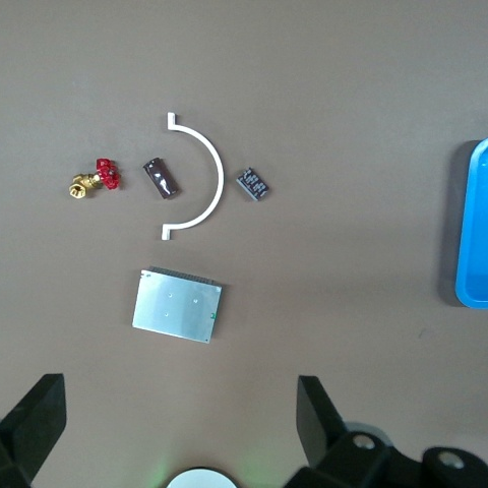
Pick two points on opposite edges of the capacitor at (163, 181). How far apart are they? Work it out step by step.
True size ~ 6.7 cm
Endpoints: (150, 160), (173, 197)
Size in pixels = sqrt((173 - 150)**2 + (197 - 160)**2) = 44 px
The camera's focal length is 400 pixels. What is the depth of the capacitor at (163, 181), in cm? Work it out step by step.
Distance from the camera = focal length * true size / size in pixels = 400 * 6.7 / 44 = 60.9 cm
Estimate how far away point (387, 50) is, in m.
0.586
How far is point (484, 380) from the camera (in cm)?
66.3
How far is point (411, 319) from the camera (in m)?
0.653
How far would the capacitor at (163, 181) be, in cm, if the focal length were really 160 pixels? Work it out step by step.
Distance from the camera = focal length * true size / size in pixels = 160 * 6.7 / 44 = 24.4 cm
